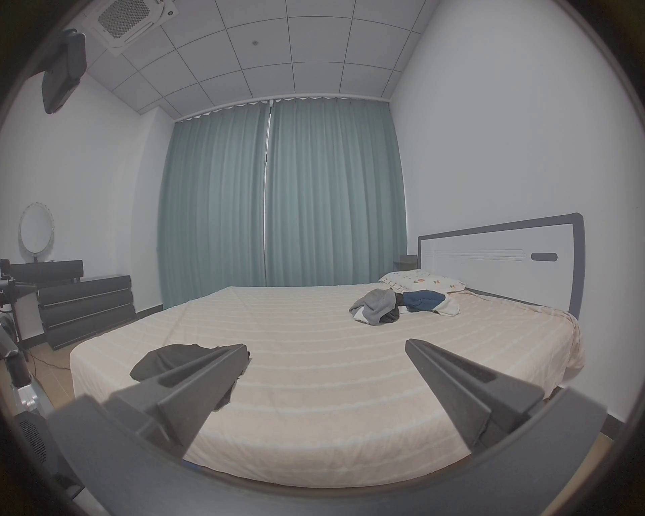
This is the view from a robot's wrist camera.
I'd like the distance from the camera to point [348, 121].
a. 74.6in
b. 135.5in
a
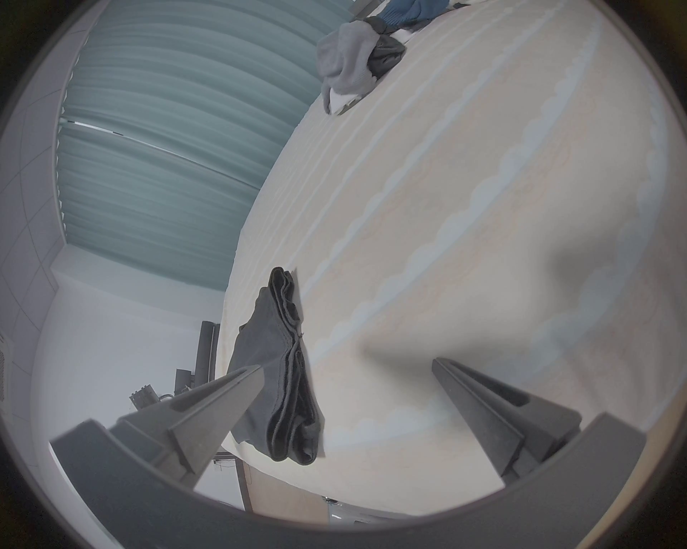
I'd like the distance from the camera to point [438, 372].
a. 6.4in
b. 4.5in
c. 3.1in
c
